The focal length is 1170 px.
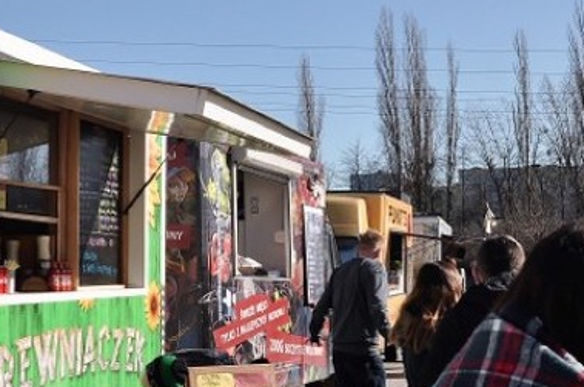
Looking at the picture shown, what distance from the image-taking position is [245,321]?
31.4 feet

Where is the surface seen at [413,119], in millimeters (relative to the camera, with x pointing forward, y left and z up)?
(46572, -4771, 2908)

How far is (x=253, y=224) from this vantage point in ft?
37.3

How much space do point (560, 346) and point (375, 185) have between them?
4653 cm

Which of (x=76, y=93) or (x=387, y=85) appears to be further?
(x=387, y=85)

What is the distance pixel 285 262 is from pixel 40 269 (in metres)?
4.24

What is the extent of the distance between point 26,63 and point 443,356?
113 inches

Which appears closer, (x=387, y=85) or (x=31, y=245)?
(x=31, y=245)

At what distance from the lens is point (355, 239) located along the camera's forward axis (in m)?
17.7

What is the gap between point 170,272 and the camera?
8.70 metres

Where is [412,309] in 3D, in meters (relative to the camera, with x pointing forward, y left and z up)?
(6.42, -0.65, -0.63)

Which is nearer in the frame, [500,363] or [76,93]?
[500,363]

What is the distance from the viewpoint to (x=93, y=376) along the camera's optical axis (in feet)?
23.5

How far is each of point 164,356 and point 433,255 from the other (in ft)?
58.5

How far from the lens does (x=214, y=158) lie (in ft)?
31.1

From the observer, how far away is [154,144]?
835cm

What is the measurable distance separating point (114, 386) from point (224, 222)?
95.6 inches

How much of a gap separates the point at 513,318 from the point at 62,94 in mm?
4517

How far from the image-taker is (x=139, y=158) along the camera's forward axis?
324 inches

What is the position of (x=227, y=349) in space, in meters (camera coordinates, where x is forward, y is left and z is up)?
(9.12, 0.51, -1.22)

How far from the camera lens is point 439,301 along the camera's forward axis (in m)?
6.38

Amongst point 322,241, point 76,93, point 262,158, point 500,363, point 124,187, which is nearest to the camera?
point 500,363

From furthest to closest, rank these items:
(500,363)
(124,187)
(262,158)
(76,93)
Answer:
(262,158), (124,187), (76,93), (500,363)
